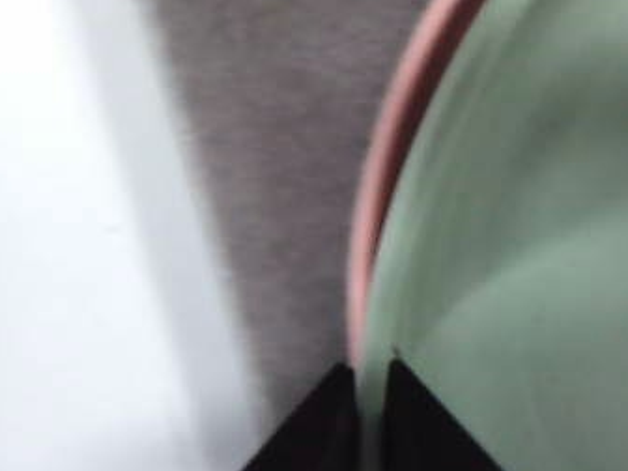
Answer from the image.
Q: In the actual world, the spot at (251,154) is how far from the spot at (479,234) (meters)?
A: 0.068 m
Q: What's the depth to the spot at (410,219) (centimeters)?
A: 11.1 cm
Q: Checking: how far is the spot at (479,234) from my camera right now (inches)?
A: 4.9 in
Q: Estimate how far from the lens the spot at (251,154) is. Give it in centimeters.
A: 17.8 cm
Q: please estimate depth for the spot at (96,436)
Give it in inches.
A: 7.4 in
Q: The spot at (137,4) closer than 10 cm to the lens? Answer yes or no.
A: no
